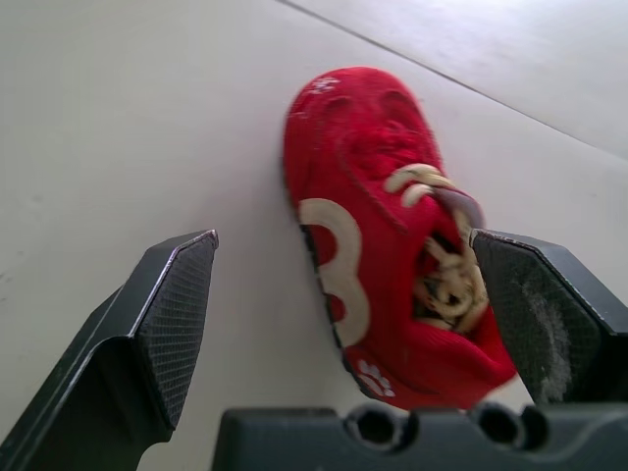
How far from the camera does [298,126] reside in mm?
156

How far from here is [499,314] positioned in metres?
0.088

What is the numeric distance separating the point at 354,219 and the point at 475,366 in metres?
0.059

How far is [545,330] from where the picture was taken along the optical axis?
0.070m

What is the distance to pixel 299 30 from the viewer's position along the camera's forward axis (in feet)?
0.787

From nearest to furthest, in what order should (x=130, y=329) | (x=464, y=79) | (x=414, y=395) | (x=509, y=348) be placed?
1. (x=130, y=329)
2. (x=509, y=348)
3. (x=414, y=395)
4. (x=464, y=79)

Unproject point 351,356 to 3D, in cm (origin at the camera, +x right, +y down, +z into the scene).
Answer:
(1.3, 4.2, 13.4)

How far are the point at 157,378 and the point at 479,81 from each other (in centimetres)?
27.1

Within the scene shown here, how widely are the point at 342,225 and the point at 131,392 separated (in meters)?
0.085

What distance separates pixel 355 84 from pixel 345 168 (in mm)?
51

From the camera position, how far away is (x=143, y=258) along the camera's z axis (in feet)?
0.249

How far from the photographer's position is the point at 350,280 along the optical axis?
5.08 inches

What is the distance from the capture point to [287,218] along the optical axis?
18.0 centimetres

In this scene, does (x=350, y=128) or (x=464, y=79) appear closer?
(x=350, y=128)

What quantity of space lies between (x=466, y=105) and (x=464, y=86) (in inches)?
0.71

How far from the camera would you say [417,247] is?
12.1 centimetres

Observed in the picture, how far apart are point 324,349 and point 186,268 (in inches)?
3.46

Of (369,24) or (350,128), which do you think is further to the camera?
(369,24)

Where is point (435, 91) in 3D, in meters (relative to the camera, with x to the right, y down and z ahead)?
(0.077, -0.092, 0.244)

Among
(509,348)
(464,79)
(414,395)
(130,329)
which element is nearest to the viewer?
(130,329)

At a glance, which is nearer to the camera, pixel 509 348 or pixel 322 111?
pixel 509 348

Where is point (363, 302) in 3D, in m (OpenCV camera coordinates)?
(0.016, 0.022, 0.129)

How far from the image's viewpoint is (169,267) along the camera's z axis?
0.074 meters
